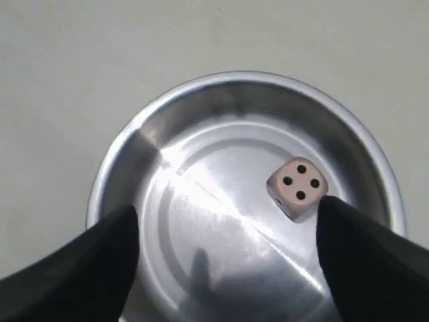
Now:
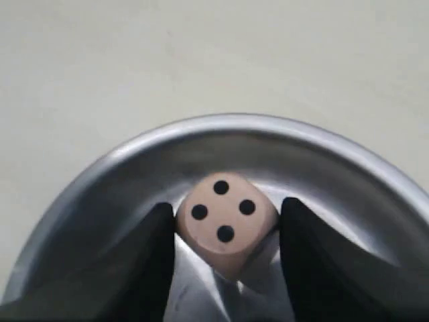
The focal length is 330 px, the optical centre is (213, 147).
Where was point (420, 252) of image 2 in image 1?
[361, 169]
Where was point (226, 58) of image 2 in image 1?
[257, 34]
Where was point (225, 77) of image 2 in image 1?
[255, 48]
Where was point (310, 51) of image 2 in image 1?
[319, 39]
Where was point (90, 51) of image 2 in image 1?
[155, 13]
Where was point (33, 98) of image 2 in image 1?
[109, 42]
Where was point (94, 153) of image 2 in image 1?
[154, 89]
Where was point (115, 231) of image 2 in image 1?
[170, 141]
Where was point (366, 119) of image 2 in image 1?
[349, 92]
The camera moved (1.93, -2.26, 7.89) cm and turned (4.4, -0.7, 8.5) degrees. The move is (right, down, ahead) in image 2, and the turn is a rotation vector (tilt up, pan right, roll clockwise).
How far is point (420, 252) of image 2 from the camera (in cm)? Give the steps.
Match in image 1: (361, 169)
Lens distortion: small
With the camera's turn undone = (361, 169) rotated by (-4.4, 0.7, -8.5) degrees = (370, 172)
Parallax in y = 172 − 252 = -80 px
Pixels from centre = 172 − 147 = 25 px
Depth = (focal length × move down − pixels from centre × move ahead) / parallax = (330 × (-2.26) − 25 × 7.89) / (-80) = (-745.8 − 197.25) / (-80) = -943.05 / (-80) = 11.8 cm
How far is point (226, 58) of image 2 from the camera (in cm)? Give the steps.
Match in image 1: (257, 34)
Lens distortion: small
With the camera's turn undone = (257, 34) rotated by (-4.4, 0.7, -8.5) degrees = (245, 56)
Parallax in x = 245 − 226 = 19 px
Pixels from centre = 245 − 213 = 32 px
Depth = (focal length × move right − pixels from centre × move ahead) / parallax = (330 × 1.93 − 32 × 7.89) / 19 = (636.9 − 252.48) / 19 = 384.42 / 19 = 20.2 cm
